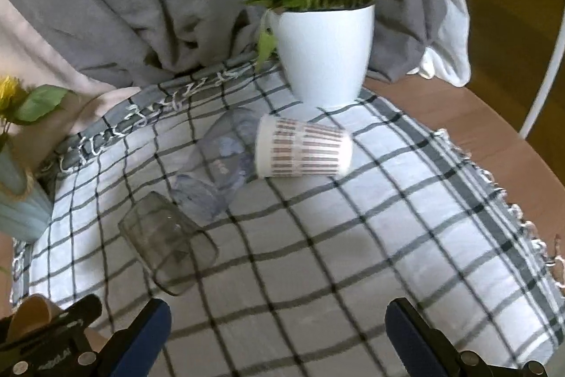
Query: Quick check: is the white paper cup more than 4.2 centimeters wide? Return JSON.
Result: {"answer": true}
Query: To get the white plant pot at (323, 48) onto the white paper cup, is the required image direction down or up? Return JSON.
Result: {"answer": "down"}
